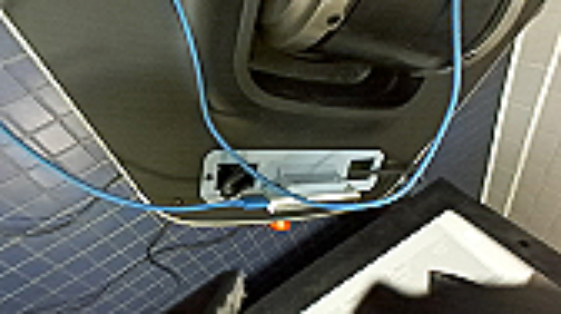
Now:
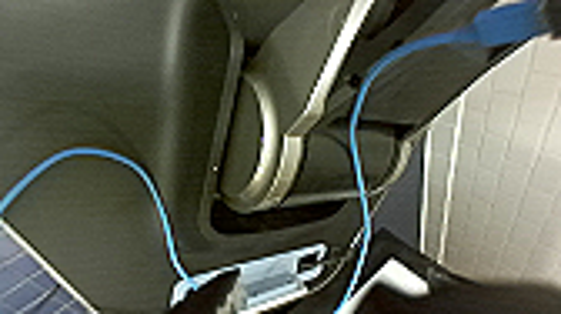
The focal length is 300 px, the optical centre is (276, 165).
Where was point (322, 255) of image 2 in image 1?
[377, 165]
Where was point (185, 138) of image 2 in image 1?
out of view
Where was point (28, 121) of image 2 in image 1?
out of view
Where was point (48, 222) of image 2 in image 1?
[60, 26]
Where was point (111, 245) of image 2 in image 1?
[135, 81]
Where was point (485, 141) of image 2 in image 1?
out of view
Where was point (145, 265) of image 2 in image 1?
[174, 118]
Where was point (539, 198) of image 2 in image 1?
out of view
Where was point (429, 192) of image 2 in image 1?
[498, 151]
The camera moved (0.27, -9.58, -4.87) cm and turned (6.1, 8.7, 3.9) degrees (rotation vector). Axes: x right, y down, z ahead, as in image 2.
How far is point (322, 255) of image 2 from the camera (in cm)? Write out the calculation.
Match in image 1: (377, 165)
Lens distortion: small
With the camera's turn undone = (377, 165) rotated by (-6.1, -8.7, -3.9) degrees = (330, 191)
Disparity in y = 191 - 255 = -64 px
Pixels from centre = 191 - 165 = 26 px
Depth = (focal length × move down - pixels from centre × move ahead) / disparity = (300 × (-9.58) - 26 × (-4.87)) / (-64) = (-2874 - (-126.62)) / (-64) = -2747.38 / (-64) = 42.9 cm
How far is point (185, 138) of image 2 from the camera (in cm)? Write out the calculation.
Match in image 1: out of view, so can't triangulate
Estimated depth ≈ 24.8 cm
